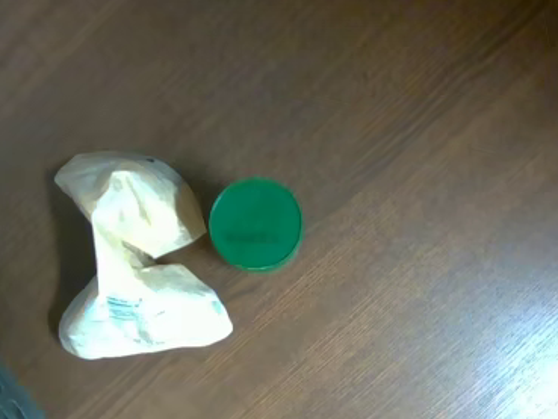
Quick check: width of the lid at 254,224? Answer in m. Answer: 0.067 metres
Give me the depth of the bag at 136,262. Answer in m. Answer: 0.381 metres
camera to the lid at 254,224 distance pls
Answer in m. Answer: 0.347 metres
